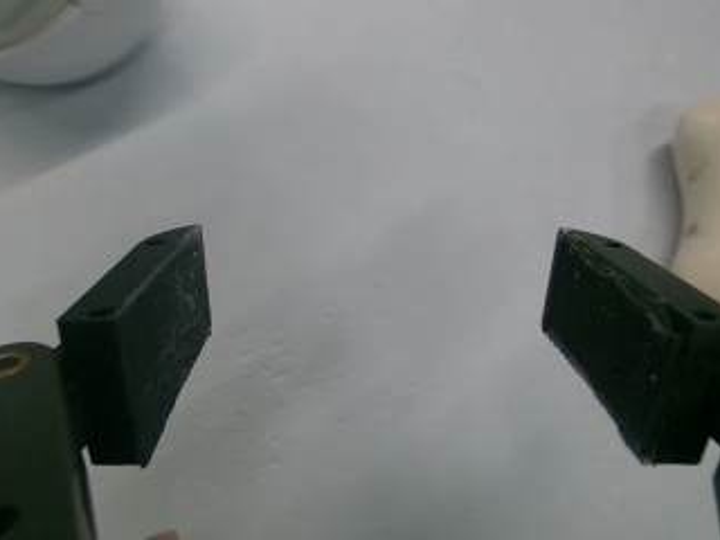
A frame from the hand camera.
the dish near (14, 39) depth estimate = 5.4 inches.
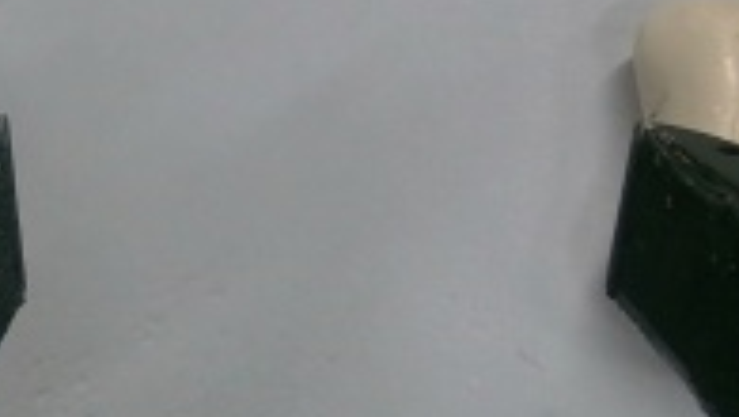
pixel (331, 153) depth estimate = 8.3 inches.
